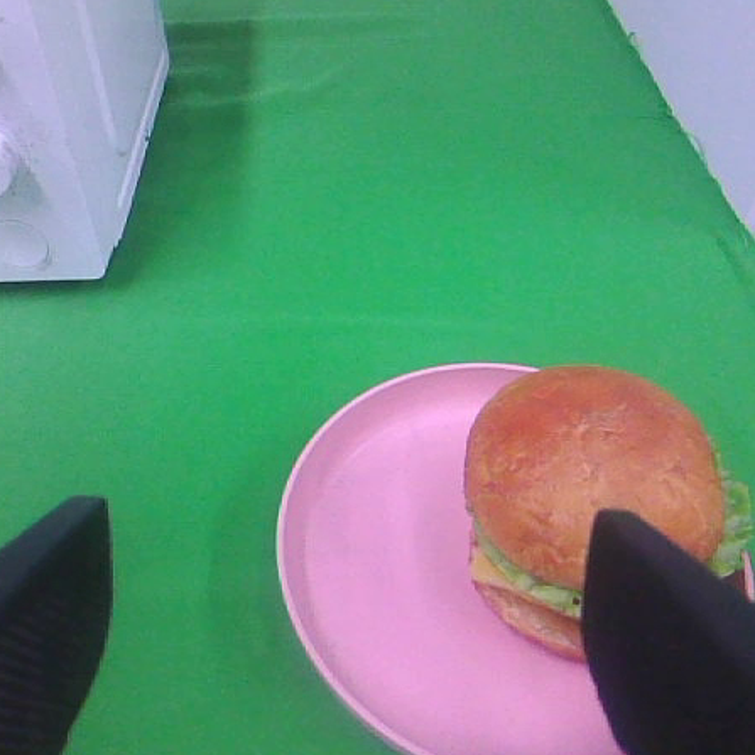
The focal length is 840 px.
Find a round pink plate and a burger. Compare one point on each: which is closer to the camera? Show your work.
Round pink plate: at (374, 595), depth ≈ 37.9 cm
Burger: at (593, 483), depth ≈ 32.0 cm
Comparison: 32.0 < 37.9
Closer: burger
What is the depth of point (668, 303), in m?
0.534
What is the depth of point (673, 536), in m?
0.317
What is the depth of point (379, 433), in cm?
44.2
